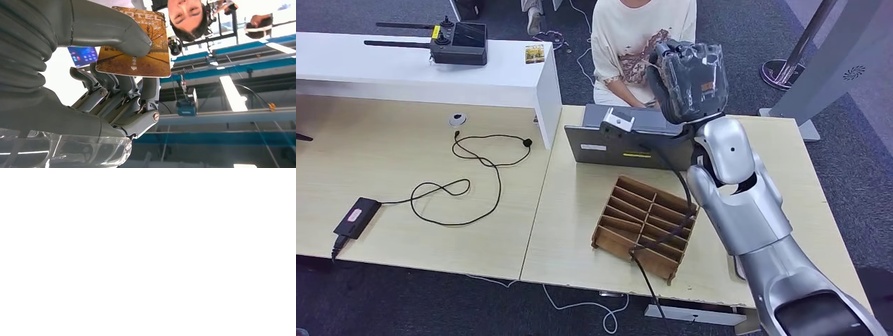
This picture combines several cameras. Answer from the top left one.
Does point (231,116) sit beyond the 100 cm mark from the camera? yes
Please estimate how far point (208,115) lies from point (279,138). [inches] I get 32.4 in.
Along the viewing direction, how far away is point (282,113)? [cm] Approximately 177.2 cm.
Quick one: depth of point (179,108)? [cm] Close to 211.6 cm.
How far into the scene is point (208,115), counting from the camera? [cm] 209.8 cm.
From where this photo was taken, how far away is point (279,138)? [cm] Close to 180.4 cm.
